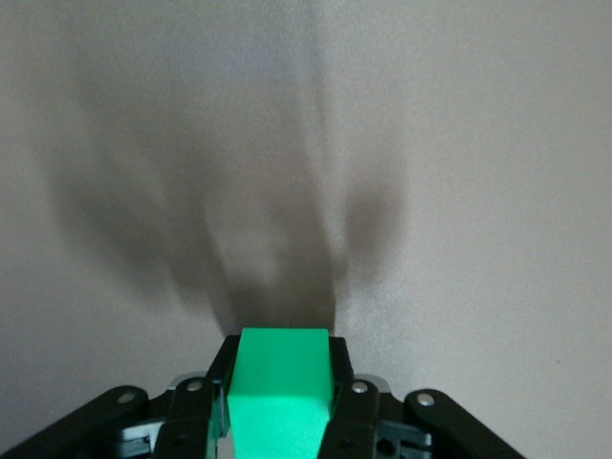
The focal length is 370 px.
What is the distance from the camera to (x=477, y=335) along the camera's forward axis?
0.170 m

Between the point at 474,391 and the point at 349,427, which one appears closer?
the point at 349,427

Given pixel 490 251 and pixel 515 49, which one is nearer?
pixel 515 49

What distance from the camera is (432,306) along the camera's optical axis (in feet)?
0.541

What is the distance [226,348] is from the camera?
14.6cm

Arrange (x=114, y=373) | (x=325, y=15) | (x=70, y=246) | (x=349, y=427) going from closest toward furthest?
(x=349, y=427) → (x=325, y=15) → (x=70, y=246) → (x=114, y=373)

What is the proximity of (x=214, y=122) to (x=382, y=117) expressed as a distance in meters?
0.062

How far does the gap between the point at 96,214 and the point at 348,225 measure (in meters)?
0.101

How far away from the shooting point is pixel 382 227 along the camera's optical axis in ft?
0.501

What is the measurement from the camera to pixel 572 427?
0.189 metres

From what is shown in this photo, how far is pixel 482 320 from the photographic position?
0.168 metres

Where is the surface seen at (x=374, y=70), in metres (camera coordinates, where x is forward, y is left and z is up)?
(0.132, -0.023, 0.058)

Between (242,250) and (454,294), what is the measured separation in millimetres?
95

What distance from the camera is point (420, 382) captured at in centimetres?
17.8

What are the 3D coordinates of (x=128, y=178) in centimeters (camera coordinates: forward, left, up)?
(14.2, 6.9, 2.1)

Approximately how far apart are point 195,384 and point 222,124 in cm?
9.1

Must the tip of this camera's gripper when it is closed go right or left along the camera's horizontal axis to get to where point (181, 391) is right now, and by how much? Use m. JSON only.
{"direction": "left", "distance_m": 0.029}

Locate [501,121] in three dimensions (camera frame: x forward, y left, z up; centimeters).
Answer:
(13.9, -7.3, 4.2)

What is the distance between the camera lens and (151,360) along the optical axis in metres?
0.172

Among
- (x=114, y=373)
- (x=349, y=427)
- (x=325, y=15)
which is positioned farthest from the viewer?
(x=114, y=373)

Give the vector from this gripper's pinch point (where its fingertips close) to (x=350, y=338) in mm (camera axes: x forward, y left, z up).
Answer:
(6, -29, 14)

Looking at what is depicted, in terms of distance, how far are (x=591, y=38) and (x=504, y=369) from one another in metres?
0.143

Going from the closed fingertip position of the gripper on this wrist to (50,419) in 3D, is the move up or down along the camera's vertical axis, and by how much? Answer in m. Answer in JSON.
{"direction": "down", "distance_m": 0.029}

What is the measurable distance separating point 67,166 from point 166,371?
10.0 centimetres

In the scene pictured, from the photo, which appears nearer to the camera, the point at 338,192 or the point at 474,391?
the point at 338,192

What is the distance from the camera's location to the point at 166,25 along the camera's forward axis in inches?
5.03

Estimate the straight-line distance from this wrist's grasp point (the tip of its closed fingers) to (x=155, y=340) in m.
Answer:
0.061
